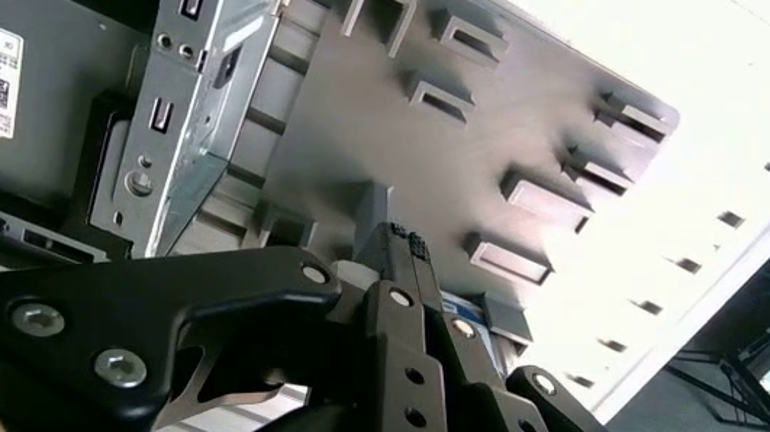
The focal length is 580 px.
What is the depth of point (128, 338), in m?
0.08
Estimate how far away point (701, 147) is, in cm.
35.7
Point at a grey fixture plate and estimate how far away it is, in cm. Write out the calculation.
Location: (530, 102)
Edges: (303, 83), (602, 209)
Size in the image = √((602 - 303)² + (209 - 83)²) = 324 px
True size ≈ 20.7 cm
Depth = focal length · true size / size in the image = 580 · 20.7 / 324 = 37.1 cm
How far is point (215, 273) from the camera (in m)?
0.10
